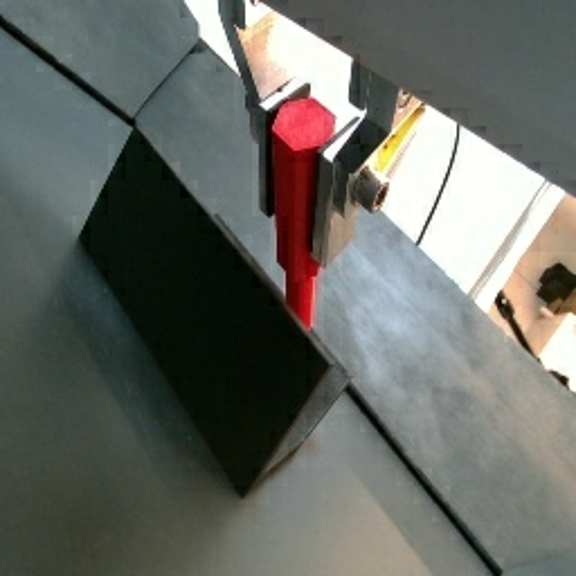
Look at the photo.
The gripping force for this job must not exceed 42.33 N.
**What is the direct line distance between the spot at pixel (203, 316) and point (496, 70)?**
approx. 0.109 m

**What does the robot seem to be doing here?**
Inserting or removing a peg

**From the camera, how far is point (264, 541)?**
approx. 0.118 m

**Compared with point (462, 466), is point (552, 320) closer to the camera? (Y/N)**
N

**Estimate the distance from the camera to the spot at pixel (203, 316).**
approx. 0.137 m

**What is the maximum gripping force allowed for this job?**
42.33 N

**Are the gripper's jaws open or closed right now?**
Closed on a red object

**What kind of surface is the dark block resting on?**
A smooth grey surface

